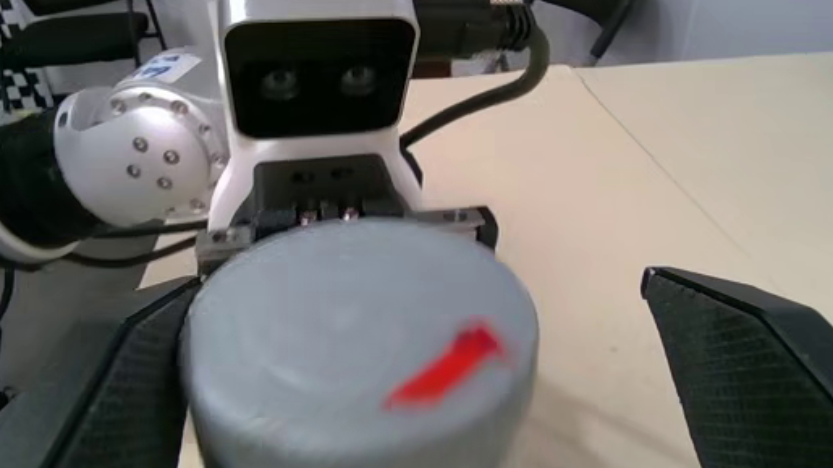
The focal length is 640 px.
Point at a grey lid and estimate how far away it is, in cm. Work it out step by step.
Pixel: (306, 332)
Opposite edges: (183, 369), (535, 347)
Size in pixels = √((535 − 183)² + (369 − 347)²) = 353 px
True size ≈ 4.5 cm
Distance from the camera = focal length × true size ÷ size in pixels = 640 × 4.5 ÷ 353 = 8.2 cm
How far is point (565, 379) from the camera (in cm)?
34.1
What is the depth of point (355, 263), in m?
0.091
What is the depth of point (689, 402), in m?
0.089
